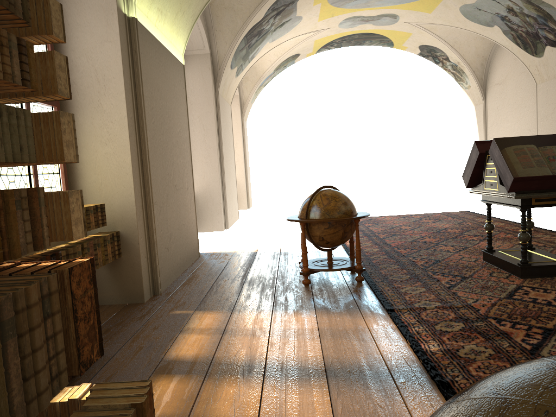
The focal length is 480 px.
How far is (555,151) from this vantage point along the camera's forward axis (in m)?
6.46

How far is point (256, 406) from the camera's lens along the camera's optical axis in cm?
355

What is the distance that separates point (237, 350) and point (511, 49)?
17.2 m

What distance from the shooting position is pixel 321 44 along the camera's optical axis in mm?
21920

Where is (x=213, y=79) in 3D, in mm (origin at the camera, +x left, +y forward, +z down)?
(1921, 14372, -4137)

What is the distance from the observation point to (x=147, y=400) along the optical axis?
253 centimetres

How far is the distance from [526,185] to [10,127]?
6072 millimetres

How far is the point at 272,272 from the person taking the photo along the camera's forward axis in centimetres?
815

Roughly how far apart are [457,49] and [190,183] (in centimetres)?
1591

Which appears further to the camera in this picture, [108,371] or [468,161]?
[468,161]

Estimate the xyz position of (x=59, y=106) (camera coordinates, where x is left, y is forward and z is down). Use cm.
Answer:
(287, 632, -147)

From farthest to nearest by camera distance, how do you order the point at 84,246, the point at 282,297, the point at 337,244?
the point at 337,244, the point at 282,297, the point at 84,246

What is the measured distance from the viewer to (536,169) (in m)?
6.26

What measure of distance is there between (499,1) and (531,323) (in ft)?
45.6

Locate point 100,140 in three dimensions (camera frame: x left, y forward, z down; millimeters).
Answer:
(2398, 6513, -1052)

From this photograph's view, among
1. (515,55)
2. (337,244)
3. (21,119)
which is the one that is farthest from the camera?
(515,55)

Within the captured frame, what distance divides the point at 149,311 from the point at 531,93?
56.0 ft

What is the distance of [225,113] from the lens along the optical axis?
626 inches

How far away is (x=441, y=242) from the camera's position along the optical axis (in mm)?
9870

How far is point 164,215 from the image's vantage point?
7704mm

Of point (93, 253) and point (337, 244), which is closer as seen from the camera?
point (93, 253)

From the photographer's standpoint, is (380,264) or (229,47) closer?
(380,264)

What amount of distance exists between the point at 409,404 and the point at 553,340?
1833 mm
